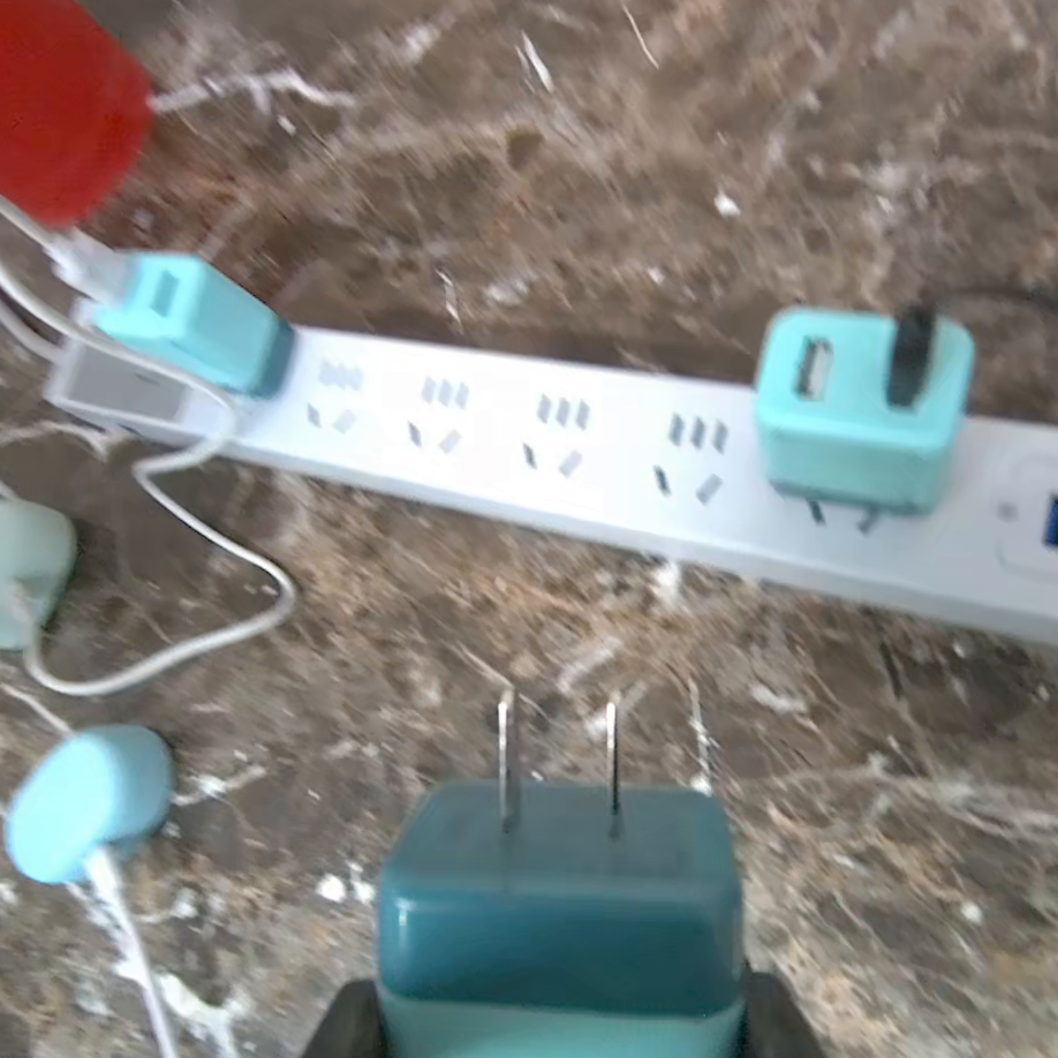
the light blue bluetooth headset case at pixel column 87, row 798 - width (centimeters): 4.2
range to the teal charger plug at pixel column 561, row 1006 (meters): 0.083
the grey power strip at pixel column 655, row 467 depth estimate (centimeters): 21.7
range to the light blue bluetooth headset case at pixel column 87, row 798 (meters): 0.272
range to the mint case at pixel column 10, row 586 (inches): 12.2
